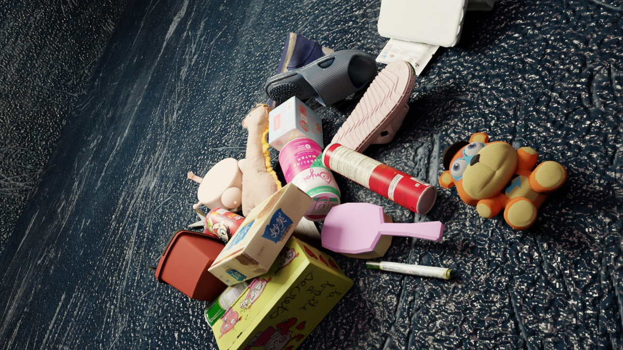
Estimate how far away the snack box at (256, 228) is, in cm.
79.5
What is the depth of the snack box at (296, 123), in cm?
95.9
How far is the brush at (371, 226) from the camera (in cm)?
72.7
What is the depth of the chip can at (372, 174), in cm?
76.2
